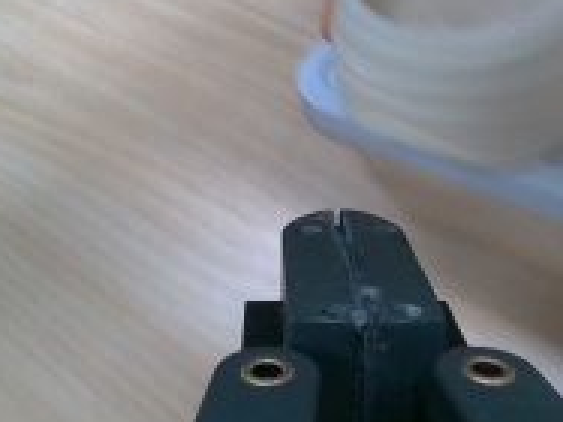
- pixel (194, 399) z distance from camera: 0.189 meters
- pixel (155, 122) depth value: 0.266 meters
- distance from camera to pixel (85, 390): 0.200 meters
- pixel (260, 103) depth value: 0.257 meters
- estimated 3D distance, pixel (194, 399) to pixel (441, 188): 0.101 meters
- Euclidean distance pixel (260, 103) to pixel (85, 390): 0.124 meters
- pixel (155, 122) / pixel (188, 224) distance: 0.058 meters
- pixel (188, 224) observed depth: 0.229 meters
